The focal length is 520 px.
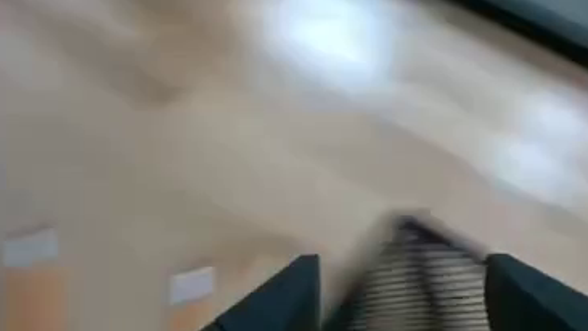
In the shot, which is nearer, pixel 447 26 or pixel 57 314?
pixel 57 314

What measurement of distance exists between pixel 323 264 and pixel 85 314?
4.15 inches

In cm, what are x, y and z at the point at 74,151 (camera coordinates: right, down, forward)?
(-11.1, -0.6, 28.6)

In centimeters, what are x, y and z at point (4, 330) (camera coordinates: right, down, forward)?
(-11.8, 6.8, 22.6)

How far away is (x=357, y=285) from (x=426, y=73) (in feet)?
0.529

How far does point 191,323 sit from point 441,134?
175mm

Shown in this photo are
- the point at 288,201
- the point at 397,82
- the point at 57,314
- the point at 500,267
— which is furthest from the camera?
the point at 397,82

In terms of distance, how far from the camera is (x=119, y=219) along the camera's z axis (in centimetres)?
26.2

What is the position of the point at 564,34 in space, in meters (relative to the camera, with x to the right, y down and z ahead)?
(0.191, -0.093, 0.351)

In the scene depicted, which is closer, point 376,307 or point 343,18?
point 376,307

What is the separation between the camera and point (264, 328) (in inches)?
2.84

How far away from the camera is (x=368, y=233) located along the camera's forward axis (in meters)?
0.261

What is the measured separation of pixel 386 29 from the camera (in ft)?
1.183

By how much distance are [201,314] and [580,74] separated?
0.294 meters

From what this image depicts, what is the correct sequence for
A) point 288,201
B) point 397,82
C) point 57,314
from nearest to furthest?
point 57,314, point 288,201, point 397,82

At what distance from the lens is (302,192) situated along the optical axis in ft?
0.905

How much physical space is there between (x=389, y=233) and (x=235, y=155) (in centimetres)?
9.3

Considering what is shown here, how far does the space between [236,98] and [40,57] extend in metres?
0.116

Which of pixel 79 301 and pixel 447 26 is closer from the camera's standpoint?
pixel 79 301

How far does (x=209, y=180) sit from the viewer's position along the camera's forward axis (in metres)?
0.278

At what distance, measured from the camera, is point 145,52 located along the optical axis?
1.097ft

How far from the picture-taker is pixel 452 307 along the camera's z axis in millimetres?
235

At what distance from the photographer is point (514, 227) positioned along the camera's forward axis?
26.7cm
